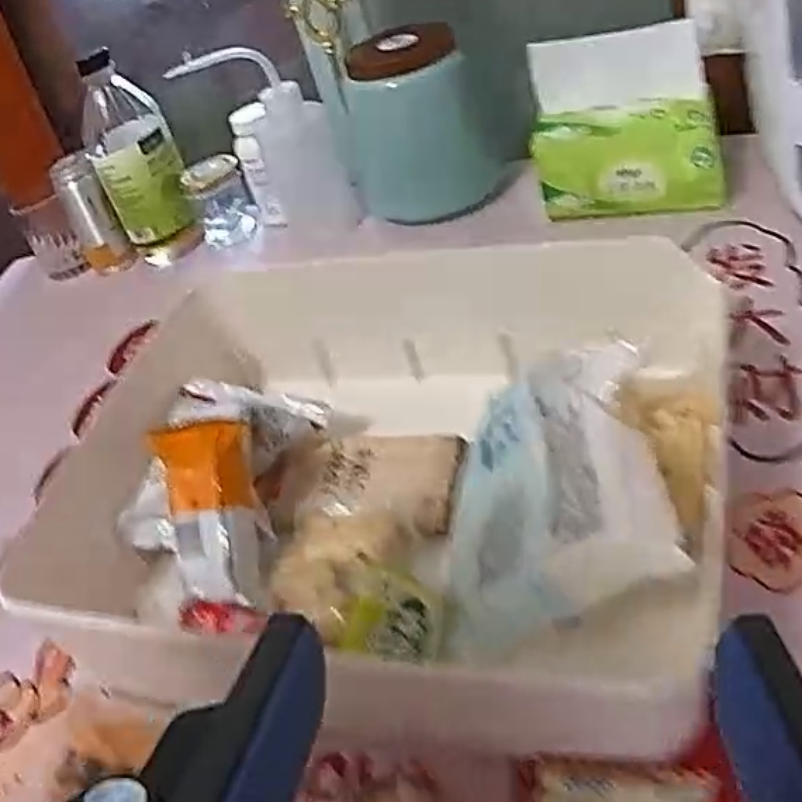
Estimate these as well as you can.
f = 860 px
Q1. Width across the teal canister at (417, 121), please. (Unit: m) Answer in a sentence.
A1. The breadth of the teal canister at (417, 121) is about 0.104 meters.

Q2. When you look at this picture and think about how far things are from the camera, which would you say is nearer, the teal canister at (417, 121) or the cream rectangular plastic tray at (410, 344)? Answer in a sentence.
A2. Looking at the teal canister at (417, 121) and the cream rectangular plastic tray at (410, 344), the camera sits closer to the cream rectangular plastic tray.

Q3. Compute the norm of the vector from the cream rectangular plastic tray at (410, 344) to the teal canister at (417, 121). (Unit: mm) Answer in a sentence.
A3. The real-world distance between the cream rectangular plastic tray at (410, 344) and the teal canister at (417, 121) is approximately 200 millimeters.

